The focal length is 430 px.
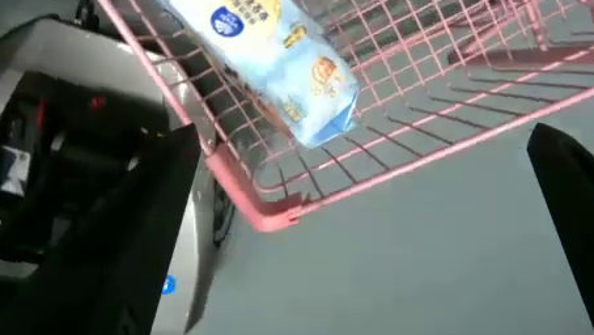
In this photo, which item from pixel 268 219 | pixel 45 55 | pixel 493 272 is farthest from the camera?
pixel 493 272

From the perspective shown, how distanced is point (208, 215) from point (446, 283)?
2.181 ft

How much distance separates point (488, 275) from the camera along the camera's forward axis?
1.129 meters

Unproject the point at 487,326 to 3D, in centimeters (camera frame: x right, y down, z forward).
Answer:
(55.2, 46.0, 119.7)

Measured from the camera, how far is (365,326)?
46.65 inches

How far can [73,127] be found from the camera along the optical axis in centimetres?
89.2

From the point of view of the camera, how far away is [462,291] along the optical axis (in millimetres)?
1148

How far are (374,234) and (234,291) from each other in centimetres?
39.3

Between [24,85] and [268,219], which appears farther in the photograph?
[24,85]

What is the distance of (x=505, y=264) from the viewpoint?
111.7cm

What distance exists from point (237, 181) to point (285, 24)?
126 millimetres

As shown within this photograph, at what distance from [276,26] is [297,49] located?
23 millimetres

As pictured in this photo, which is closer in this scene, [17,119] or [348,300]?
[17,119]

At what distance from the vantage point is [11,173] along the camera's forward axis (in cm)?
92.9

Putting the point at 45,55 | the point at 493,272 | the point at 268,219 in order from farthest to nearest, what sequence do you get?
the point at 493,272 > the point at 45,55 > the point at 268,219

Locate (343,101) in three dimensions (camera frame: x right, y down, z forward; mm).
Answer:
(37, -52, 333)

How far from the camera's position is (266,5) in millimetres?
316

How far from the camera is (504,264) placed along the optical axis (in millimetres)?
1117

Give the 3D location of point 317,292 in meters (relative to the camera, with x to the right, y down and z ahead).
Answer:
(0.057, 0.333, 1.138)

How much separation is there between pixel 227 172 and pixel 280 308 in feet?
2.963

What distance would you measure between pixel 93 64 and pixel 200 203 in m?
0.342

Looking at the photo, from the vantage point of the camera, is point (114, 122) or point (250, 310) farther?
point (250, 310)

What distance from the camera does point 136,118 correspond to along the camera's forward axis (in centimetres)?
89.6
